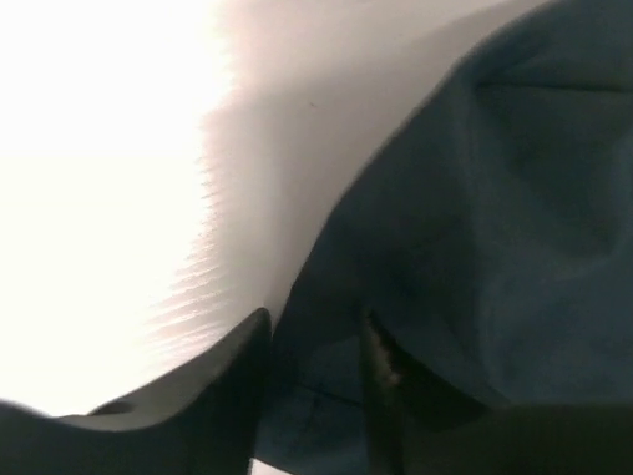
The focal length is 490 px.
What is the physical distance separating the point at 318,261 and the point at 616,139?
89mm

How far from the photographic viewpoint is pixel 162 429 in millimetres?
61

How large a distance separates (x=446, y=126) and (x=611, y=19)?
0.050 m

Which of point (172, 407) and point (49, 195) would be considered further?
point (49, 195)

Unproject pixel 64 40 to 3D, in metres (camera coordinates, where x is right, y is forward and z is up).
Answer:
(-0.066, 0.130, 0.051)

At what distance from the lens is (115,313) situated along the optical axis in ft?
0.489

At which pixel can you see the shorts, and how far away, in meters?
(531, 207), 0.137 meters

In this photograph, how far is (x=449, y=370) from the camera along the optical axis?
5.72 inches

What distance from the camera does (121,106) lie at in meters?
0.135

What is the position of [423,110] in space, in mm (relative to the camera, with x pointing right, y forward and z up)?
(29, 133, 34)

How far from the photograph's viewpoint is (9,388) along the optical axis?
154 mm

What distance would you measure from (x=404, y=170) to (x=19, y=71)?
105mm

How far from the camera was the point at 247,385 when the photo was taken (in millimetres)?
116

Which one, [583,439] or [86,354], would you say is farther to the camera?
[86,354]

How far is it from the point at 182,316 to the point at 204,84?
69mm

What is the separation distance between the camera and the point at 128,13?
0.129 m

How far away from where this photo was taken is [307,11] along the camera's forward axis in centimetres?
13.1

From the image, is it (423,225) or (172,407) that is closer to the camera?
(172,407)
